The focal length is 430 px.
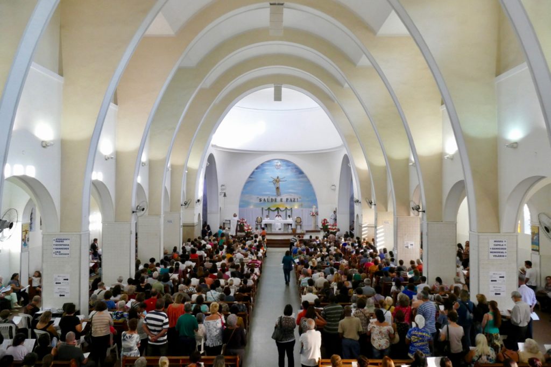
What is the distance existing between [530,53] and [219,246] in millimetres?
14997

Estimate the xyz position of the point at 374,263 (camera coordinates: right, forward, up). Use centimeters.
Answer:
(309, 1330, -252)

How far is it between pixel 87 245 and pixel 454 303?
737 centimetres

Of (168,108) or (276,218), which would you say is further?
(276,218)

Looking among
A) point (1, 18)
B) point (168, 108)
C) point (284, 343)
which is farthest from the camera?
point (168, 108)

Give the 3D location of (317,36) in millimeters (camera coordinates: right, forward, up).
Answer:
(1565, 15766, 5434)

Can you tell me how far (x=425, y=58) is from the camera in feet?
27.8

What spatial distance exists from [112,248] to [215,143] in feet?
56.3

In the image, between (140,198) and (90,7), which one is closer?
(90,7)

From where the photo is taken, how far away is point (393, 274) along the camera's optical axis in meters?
11.8

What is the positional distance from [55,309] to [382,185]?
42.9 feet

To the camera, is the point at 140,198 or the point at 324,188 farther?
the point at 324,188

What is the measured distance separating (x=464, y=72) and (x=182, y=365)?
24.1 ft

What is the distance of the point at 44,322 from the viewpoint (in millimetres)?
6605

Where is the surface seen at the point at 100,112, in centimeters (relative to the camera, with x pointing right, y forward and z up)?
(-359, 875, 146)

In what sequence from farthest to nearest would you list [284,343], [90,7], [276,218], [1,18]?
[276,218], [90,7], [284,343], [1,18]

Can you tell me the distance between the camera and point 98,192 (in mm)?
11906

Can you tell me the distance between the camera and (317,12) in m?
12.3

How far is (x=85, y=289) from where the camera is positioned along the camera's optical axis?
911 cm

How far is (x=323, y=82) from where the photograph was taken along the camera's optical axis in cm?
1869

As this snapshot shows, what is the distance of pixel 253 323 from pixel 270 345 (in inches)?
65.2

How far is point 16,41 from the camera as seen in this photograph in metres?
5.19

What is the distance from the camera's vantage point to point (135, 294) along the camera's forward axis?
885cm
